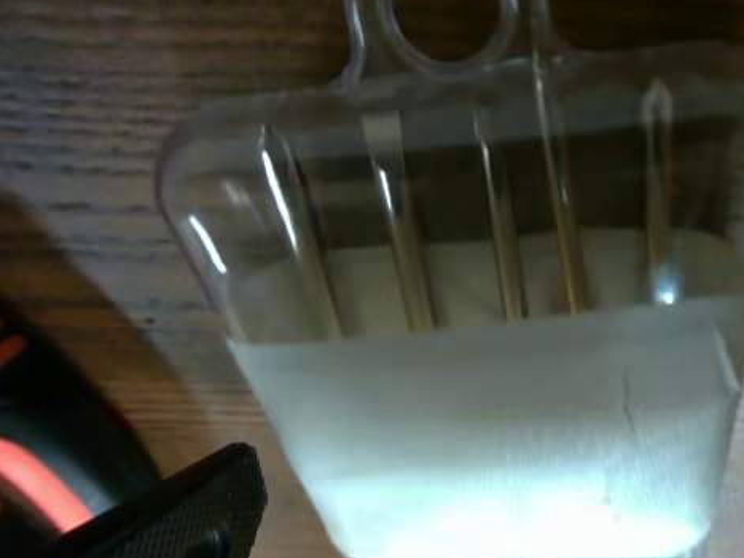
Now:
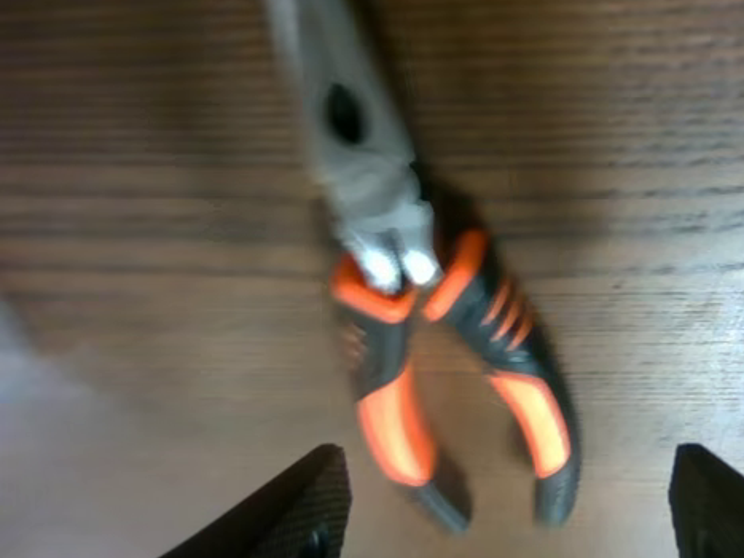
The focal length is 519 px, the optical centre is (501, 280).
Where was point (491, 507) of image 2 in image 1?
out of view
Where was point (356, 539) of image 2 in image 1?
out of view
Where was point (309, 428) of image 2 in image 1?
out of view
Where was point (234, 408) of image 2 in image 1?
out of view
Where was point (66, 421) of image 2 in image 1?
out of view
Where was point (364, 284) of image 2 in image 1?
out of view
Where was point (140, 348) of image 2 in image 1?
out of view
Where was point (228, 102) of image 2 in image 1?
out of view
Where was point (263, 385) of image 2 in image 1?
out of view
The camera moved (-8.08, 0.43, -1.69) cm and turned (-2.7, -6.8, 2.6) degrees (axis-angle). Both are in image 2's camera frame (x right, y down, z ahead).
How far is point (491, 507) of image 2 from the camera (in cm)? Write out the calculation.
In image 1: out of view, so can't triangulate
Depth by eye ≈ 17.2 cm
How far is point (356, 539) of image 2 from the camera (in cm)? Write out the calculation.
In image 1: out of view, so can't triangulate
Depth by eye ≈ 19.0 cm
